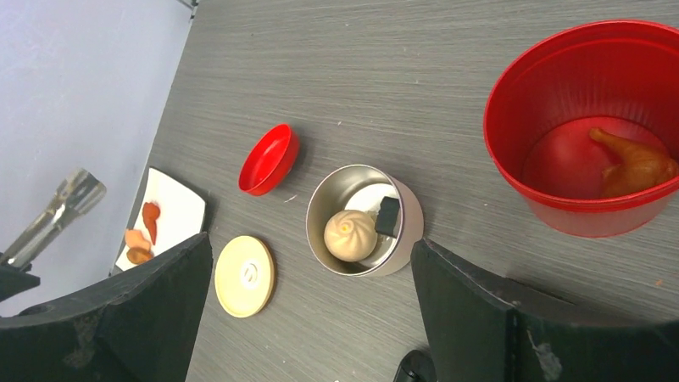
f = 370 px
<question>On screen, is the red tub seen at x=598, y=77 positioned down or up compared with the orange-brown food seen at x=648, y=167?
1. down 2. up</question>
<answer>2.</answer>
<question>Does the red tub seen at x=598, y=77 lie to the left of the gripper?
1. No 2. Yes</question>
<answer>1.</answer>
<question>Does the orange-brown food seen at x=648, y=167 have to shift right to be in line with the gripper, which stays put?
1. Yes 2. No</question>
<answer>2.</answer>
